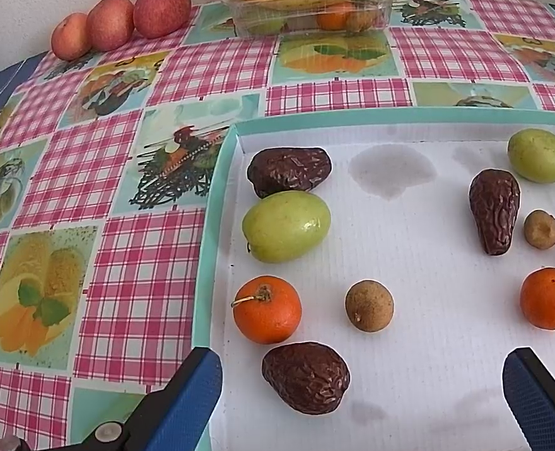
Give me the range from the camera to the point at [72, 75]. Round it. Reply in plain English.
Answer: From the lens, the point at [72, 75] is about 42cm away.
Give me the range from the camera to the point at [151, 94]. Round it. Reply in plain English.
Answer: From the lens, the point at [151, 94] is about 35cm away.
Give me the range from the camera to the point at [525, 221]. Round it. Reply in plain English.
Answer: From the lens, the point at [525, 221] is about 20cm away.
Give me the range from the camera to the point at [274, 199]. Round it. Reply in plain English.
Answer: From the lens, the point at [274, 199] is about 21cm away.
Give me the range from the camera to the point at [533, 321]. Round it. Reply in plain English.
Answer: From the lens, the point at [533, 321] is about 16cm away.
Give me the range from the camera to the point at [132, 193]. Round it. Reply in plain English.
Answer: From the lens, the point at [132, 193] is about 28cm away.
